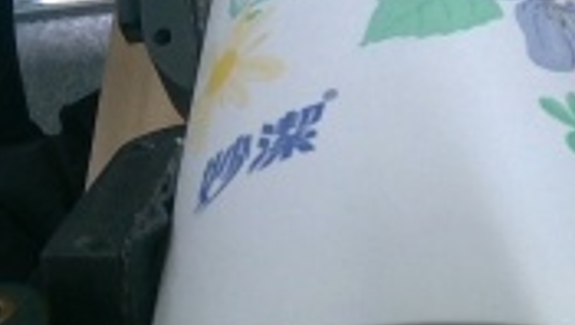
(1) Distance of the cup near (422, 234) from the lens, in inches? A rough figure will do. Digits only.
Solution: 2
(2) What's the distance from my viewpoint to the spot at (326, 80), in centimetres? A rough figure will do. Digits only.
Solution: 7
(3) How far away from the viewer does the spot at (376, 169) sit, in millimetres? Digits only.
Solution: 61
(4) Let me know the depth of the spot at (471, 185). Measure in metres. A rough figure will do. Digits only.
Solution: 0.06
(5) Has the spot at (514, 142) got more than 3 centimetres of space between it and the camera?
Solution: Yes.
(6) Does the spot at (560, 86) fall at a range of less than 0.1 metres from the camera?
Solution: Yes.
